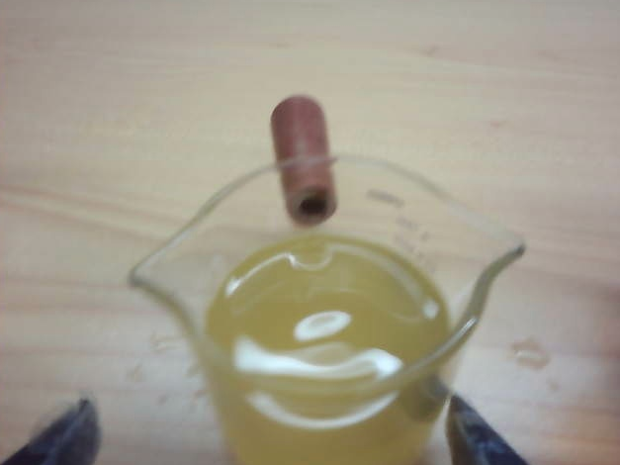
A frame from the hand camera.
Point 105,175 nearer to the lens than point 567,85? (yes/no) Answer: yes
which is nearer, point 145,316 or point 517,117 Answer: point 145,316
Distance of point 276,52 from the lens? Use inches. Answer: ~11.0 inches
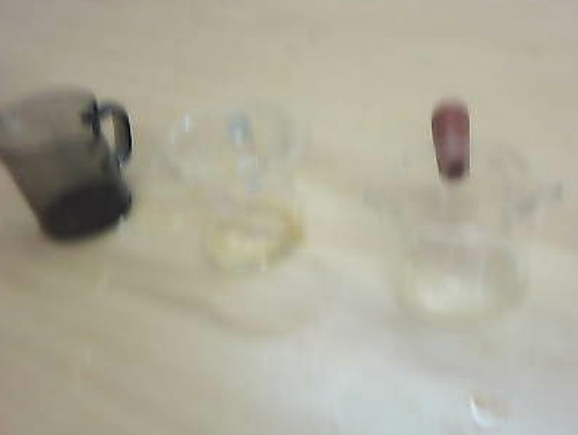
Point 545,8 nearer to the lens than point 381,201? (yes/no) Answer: no
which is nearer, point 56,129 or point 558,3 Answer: point 56,129
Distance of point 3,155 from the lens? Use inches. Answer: ~12.9 inches
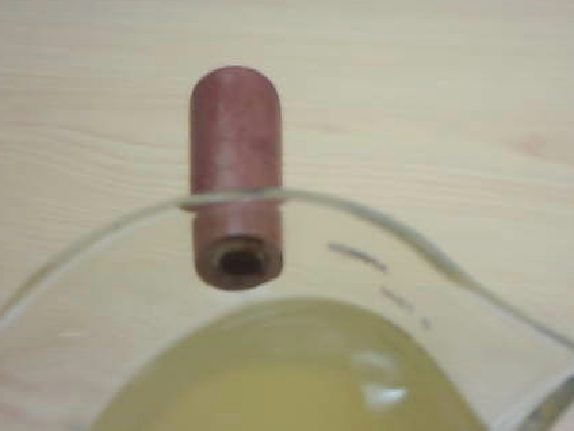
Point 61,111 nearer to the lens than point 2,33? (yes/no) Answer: yes
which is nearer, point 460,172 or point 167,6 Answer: point 460,172
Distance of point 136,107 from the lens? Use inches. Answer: ~12.9 inches
